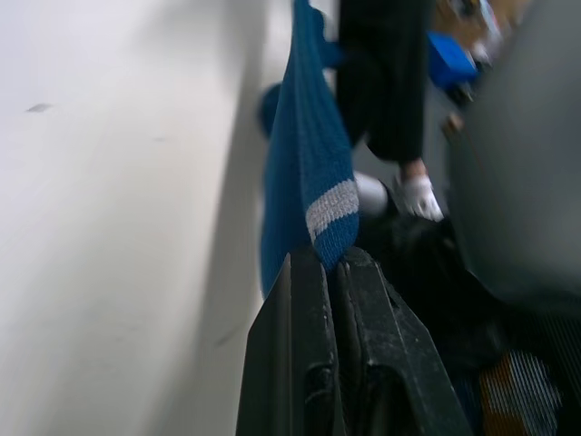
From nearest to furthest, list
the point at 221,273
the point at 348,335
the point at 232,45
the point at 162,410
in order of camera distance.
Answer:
the point at 348,335
the point at 162,410
the point at 221,273
the point at 232,45

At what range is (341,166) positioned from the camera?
0.092 m

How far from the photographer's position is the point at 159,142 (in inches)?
8.43

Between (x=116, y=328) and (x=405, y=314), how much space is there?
5.03 inches

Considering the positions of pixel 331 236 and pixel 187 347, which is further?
pixel 187 347

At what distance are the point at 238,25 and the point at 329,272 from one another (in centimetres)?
31.2

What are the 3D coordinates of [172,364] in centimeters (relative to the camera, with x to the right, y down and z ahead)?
(-4.9, 6.3, 14.8)

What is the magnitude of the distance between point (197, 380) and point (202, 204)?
3.58 inches

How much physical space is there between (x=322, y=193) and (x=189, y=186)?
0.133m

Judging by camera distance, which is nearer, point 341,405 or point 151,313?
point 341,405

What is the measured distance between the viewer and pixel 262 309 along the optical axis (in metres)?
0.068

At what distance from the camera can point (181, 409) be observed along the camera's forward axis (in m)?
0.140

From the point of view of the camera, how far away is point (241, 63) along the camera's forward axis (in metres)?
0.292

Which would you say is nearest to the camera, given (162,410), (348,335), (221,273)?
(348,335)

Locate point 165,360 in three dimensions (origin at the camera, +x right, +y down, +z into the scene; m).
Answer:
(-0.052, 0.061, 0.148)

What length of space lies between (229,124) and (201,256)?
10.4 centimetres

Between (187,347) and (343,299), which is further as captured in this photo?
(187,347)

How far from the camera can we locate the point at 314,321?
0.062 metres

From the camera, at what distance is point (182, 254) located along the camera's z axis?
0.178 meters

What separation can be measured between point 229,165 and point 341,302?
16.8 centimetres

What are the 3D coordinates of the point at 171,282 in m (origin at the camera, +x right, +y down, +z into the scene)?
(-0.056, 0.032, 0.167)

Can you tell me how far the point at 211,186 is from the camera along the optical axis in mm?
209

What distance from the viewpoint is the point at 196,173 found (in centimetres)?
21.0
